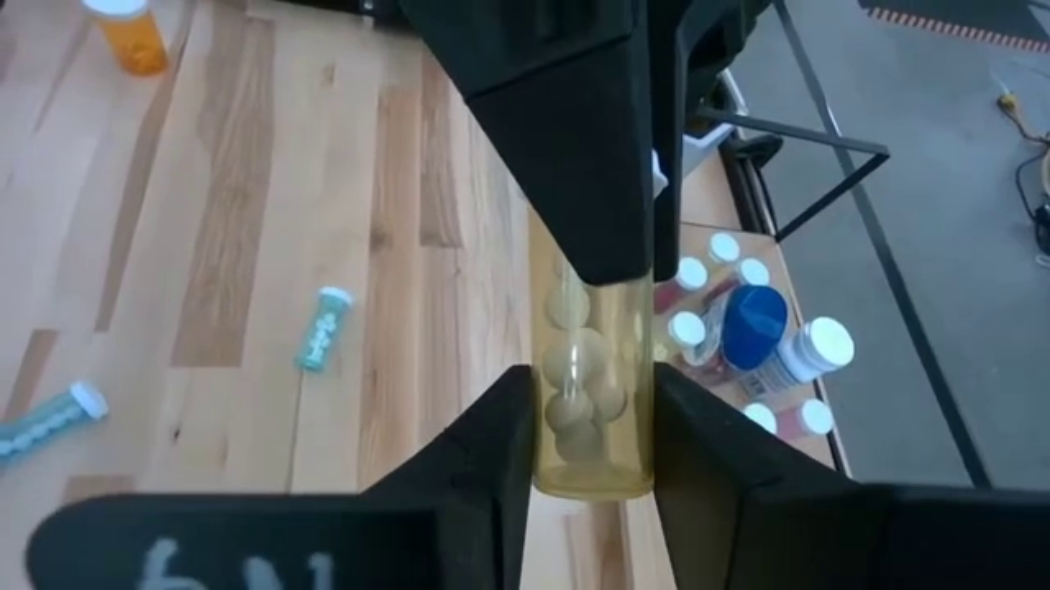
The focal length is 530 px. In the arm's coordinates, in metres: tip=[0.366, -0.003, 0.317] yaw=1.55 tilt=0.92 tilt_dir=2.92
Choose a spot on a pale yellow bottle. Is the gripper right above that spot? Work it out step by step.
Pale yellow bottle: at (593, 408)
Going straight down, the gripper lands at: (583, 387)
Gap right in the picture ≈ -0.004 m
Gap up in the picture ≈ -0.009 m
Picture right, in the arm's axes = (cos(yaw), sin(yaw)) = (cos(1.55), sin(1.55)) = (0.021, 1.000)
Picture up, in the arm's axes = (-sin(yaw), cos(yaw)) = (-1.000, 0.021)
Move = gap right × picture right + gap up × picture up = -0.004 × (0.021, 1.000) + (-0.009) × (-1.000, 0.021) = (0.009, -0.004) m
Goal = tip + move = (0.366, -0.003) + (0.009, -0.004) = (0.375, -0.007) m
Distance to move = √(0.009² + (-0.004)²) = 0.010 m
Lined up (within 0.02 m)? 0.010 < 0.02, so yes
